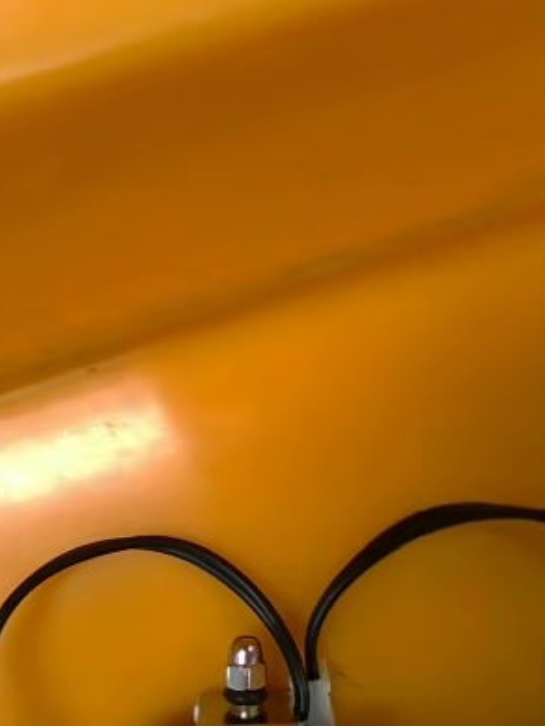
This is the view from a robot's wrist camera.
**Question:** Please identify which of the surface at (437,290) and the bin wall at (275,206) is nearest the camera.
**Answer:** the bin wall at (275,206)

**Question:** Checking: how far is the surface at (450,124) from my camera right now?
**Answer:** 7.2 cm

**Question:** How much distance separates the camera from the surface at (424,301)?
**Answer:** 11.3 cm

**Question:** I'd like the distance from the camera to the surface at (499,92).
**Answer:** 6.9 cm

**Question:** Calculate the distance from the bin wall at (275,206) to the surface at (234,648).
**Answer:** 6.2 cm

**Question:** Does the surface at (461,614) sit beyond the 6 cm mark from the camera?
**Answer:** yes

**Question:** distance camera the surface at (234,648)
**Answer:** 10.2 cm

